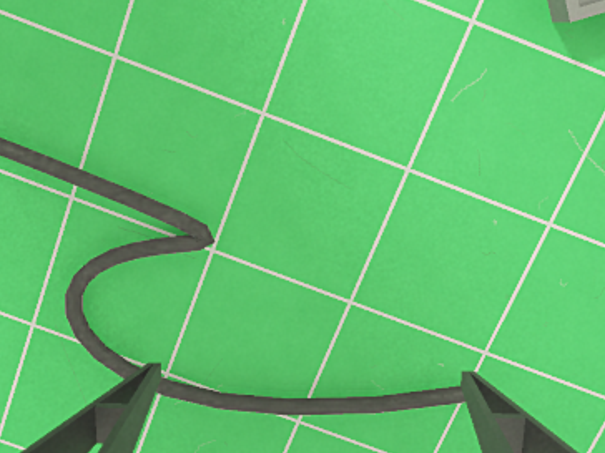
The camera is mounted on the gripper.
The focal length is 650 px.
Question: What is the distance between the camera and pixel <241, 72> (centimetres)? No need to be exact.
Answer: 21 cm

Question: Report the depth value at pixel <168, 370>. Answer in centimetres. No need to be exact.
Answer: 25 cm

Question: camera to pixel <45, 189> distance pls
Answer in centimetres. No need to be exact.
Answer: 23 cm

Question: At what distance from the camera does pixel <103, 90> appear (centimetres)? No need to be exact.
Answer: 22 cm

Question: Give the depth of pixel <331, 340> relative to the camera. Answer in centimetres. No need to be exact.
Answer: 24 cm

Question: How far away does pixel <63, 322> sit from the point where this was shot (centimetres)? No need to be exact.
Answer: 25 cm

Question: What distance separates pixel <288, 277> from the camera (centimetres)? No need to be exact.
Answer: 24 cm

